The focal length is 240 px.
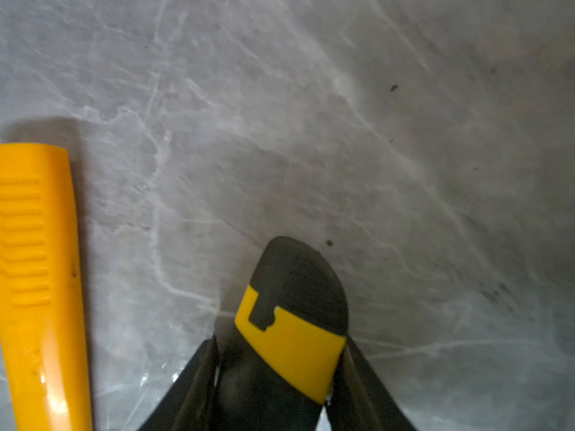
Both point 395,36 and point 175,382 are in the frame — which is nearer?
point 175,382

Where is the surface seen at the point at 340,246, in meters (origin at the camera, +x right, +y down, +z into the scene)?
(0.021, 0.012, 0.100)

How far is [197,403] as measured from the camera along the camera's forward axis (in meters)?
0.062

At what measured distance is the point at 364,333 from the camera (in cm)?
10.1

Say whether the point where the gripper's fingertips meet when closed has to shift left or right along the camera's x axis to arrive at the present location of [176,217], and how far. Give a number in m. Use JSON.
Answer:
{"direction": "left", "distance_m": 0.039}

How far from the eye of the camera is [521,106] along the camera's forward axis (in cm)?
10.3

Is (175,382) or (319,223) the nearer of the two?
(175,382)

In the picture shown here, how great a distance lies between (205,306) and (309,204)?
0.058 m

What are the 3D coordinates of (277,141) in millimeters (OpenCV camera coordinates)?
(-4, -28, 97)

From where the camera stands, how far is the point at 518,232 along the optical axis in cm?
10.4

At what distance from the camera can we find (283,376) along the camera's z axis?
0.238ft

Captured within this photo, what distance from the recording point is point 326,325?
0.078m

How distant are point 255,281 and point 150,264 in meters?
0.047

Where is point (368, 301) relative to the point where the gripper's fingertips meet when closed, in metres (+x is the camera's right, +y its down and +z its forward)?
(0.039, -0.018, 0.006)

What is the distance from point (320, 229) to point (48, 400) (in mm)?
119

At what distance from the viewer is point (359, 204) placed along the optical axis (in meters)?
0.100

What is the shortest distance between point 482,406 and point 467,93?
0.118 metres

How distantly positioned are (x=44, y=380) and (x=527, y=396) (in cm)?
18.8

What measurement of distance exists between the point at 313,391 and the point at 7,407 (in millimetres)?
130

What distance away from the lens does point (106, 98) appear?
0.304 ft

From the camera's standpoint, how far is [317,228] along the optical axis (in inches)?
3.90

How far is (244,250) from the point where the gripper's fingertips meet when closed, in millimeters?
39

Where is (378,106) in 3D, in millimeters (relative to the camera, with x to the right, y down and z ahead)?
(36, -41, 100)

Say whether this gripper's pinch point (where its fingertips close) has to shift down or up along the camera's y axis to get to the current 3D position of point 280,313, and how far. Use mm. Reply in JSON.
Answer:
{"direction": "up", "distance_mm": 22}

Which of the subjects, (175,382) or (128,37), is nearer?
(175,382)
